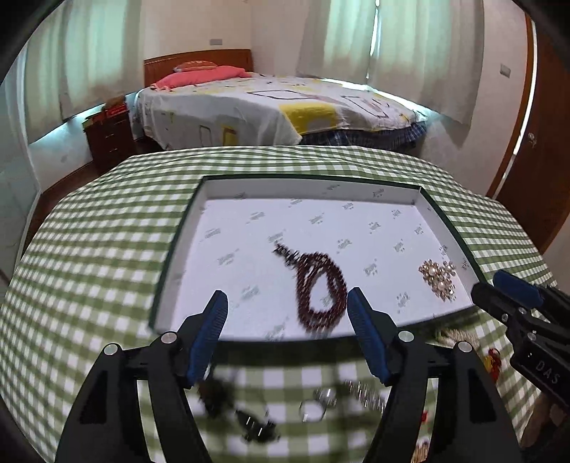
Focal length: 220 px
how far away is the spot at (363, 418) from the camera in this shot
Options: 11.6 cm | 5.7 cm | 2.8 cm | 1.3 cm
11.6 cm
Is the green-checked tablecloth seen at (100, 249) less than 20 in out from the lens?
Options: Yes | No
Yes
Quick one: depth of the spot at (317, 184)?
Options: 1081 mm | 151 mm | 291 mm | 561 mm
291 mm
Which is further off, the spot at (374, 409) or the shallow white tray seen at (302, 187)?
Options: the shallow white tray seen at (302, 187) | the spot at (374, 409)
the shallow white tray seen at (302, 187)
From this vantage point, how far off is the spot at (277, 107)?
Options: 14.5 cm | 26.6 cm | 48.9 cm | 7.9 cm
48.9 cm
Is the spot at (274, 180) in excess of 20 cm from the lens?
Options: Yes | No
Yes
